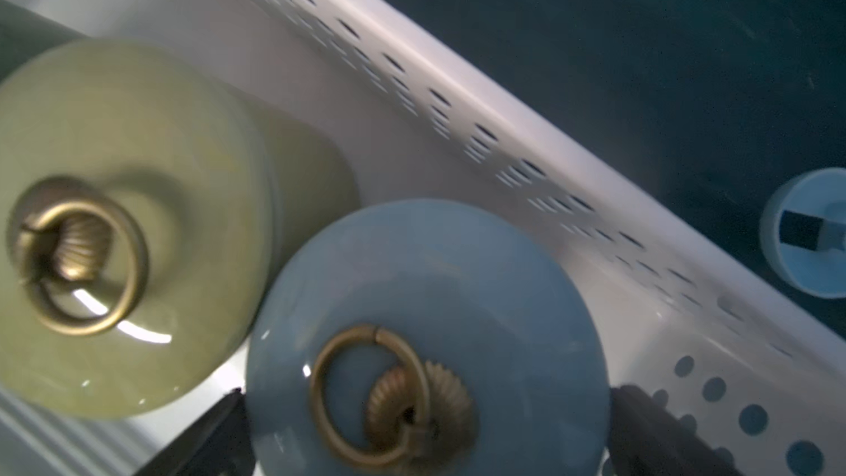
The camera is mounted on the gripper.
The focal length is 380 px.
How far into the scene is the brass knob near column 68, row 220, counting from the camera, in cm? Reply in plain English.
In this image, the depth of the brass knob near column 68, row 220 is roughly 7.2 cm.
Is the brass knob near column 68, row 220 small enough across to fit a 0.9 cm opening?
nope
